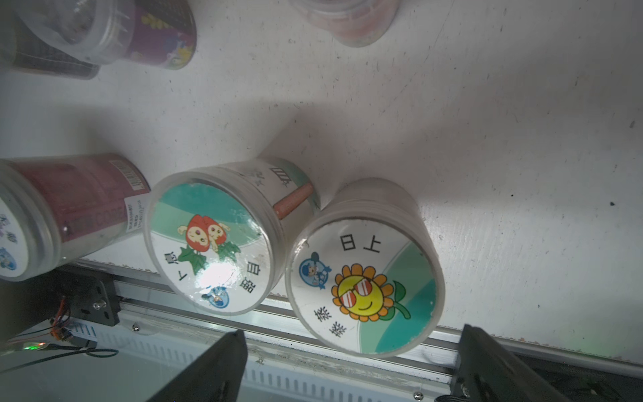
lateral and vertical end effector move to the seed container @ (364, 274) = 1.0 cm right, then 2.1 cm up
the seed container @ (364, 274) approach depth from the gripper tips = 1.4 cm
